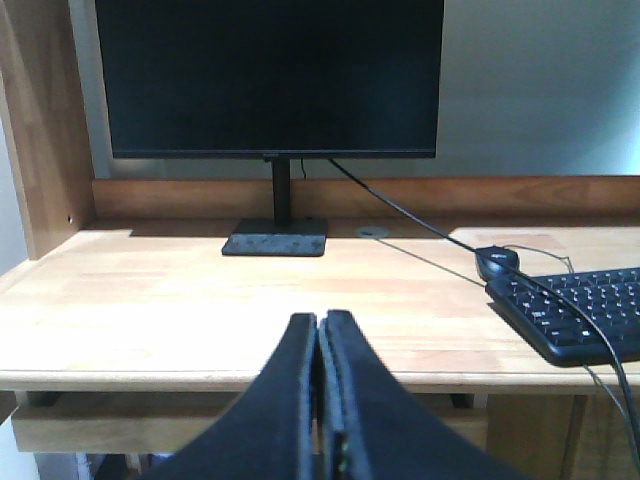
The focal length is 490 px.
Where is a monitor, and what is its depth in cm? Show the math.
Location: (271, 74)
Edge pixels: (109, 128), (436, 128)
Apparent span = 436 - 109 = 327 px
Physical span: about 53.0 cm
Depth = focal length * physical span / apparent span = 490 * 53.0 / 327 = 79.4 cm
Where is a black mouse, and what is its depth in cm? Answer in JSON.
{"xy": [498, 261], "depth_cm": 66.9}
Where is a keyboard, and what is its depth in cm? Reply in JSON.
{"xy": [591, 311], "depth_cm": 57.6}
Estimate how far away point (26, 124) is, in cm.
77.7
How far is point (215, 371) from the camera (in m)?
0.524
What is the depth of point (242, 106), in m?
0.800
